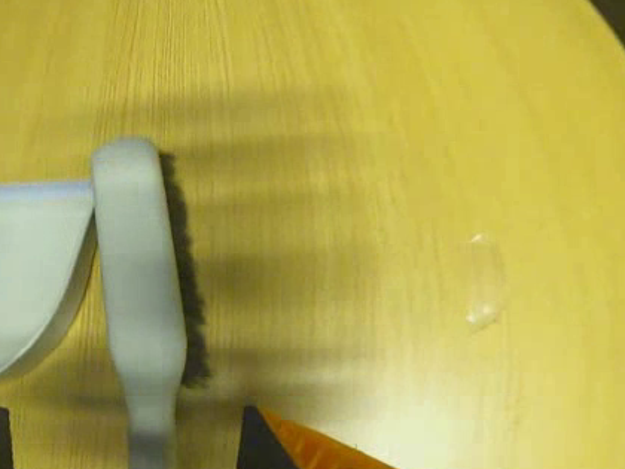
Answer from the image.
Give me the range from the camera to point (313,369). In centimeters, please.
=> 23.0 cm
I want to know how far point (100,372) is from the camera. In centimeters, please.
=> 21.9 cm
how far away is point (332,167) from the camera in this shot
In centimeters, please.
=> 26.5 cm
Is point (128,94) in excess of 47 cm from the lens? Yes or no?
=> no
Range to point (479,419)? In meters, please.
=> 0.232 m
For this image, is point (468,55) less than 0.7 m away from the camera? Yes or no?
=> yes
